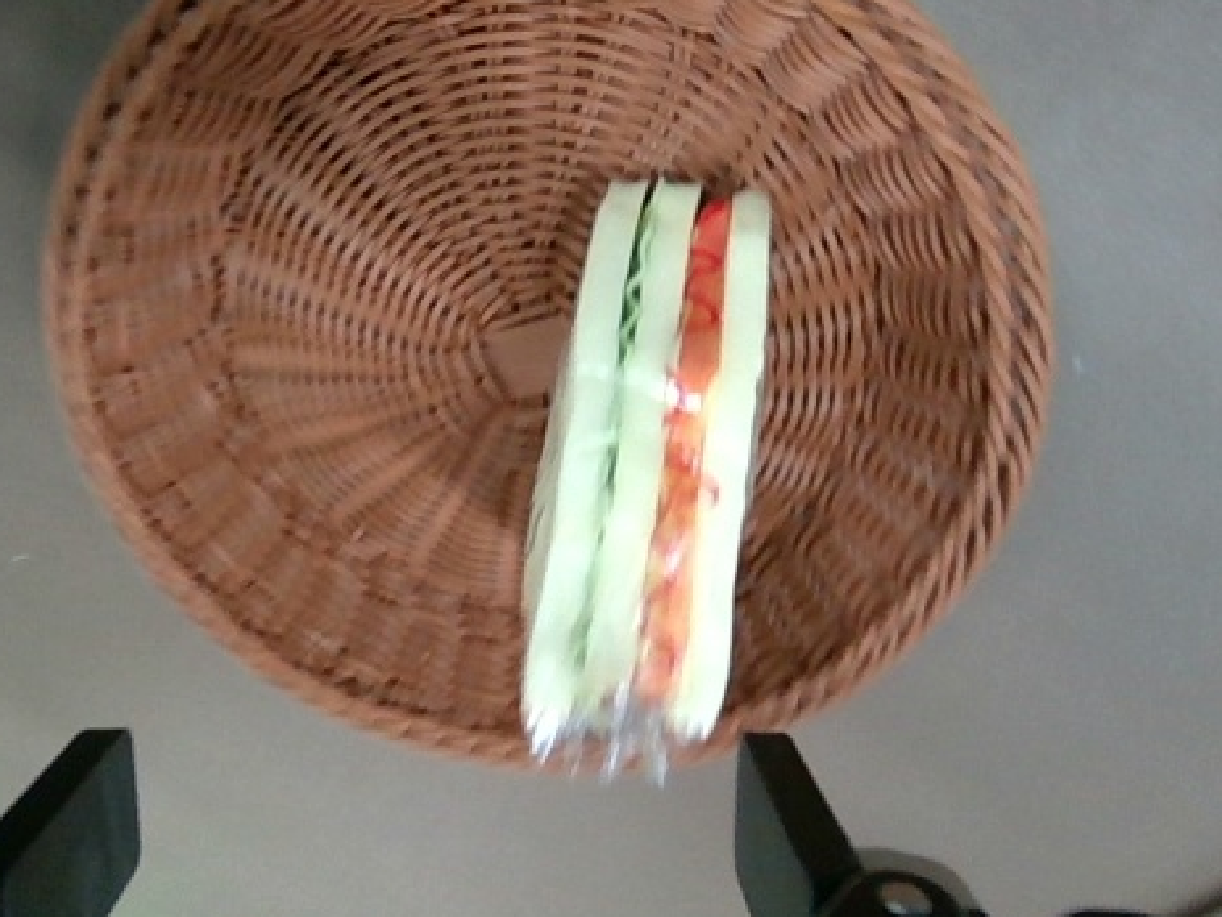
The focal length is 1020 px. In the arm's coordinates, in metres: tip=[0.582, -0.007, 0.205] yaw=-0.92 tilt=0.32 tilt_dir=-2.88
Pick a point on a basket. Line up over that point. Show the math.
Basket: pixel (301, 299)
Where the gripper would land: (550, 321)
Error right in the picture ≈ -0.083 m
Error up in the picture ≈ 0.004 m
Picture right, in the arm's axes = (cos(yaw), sin(yaw)) = (cos(-0.92), sin(-0.92)) = (0.606, -0.796)
Picture up, in the arm's axes = (-sin(yaw), cos(yaw)) = (0.796, 0.606)
Move = error right × picture right + error up × picture up = -0.083 × (0.606, -0.796) + 0.004 × (0.796, 0.606) = (-0.047, 0.068) m
Target = tip + move = (0.582, -0.007) + (-0.047, 0.068) = (0.535, 0.061) m
Length of the move = √((-0.047)² + 0.068²) = 0.083 m
Lined up before moving (within 0.02 m)? 0.083 ≥ 0.02, so no
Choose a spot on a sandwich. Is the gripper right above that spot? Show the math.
Sandwich: pixel (649, 483)
Where the gripper would land: (550, 321)
Error right in the picture ≈ 0.033 m
Error up in the picture ≈ -0.014 m
Picture right, in the arm's axes = (cos(yaw), sin(yaw)) = (cos(-0.92), sin(-0.92)) = (0.606, -0.796)
Picture up, in the arm's axes = (-sin(yaw), cos(yaw)) = (0.796, 0.606)
Move = error right × picture right + error up × picture up = 0.033 × (0.606, -0.796) + (-0.014) × (0.796, 0.606) = (0.009, -0.035) m
Target = tip + move = (0.582, -0.007) + (0.009, -0.035) = (0.591, -0.042) m
Length of the move = √(0.009² + (-0.035)²) = 0.036 m
Lined up (within 0.02 m)? 0.036 ≥ 0.02, so no
